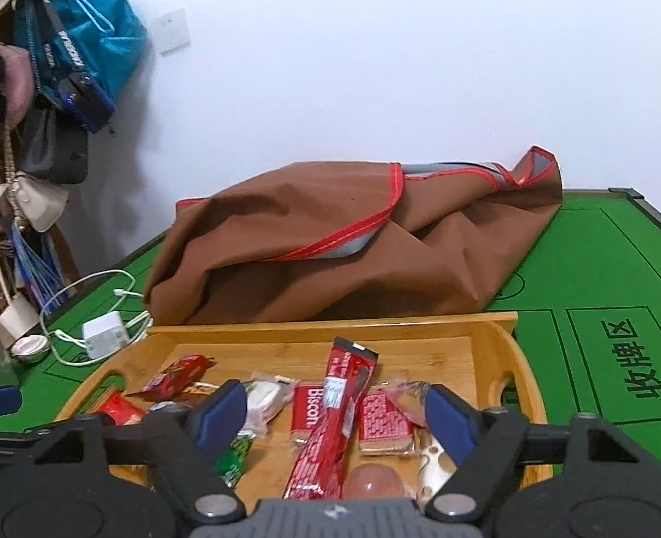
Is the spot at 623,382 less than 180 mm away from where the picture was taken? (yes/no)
No.

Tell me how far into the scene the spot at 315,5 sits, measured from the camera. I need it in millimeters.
Roughly 674 mm.

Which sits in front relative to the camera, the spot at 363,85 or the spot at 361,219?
Going with the spot at 361,219.

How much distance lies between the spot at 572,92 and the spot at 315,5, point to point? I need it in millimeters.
Close to 509 mm.

